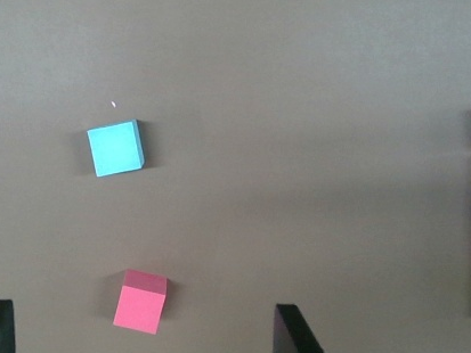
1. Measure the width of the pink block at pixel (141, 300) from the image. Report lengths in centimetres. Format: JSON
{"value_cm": 5.9}
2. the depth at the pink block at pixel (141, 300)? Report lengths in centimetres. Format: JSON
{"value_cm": 60.3}
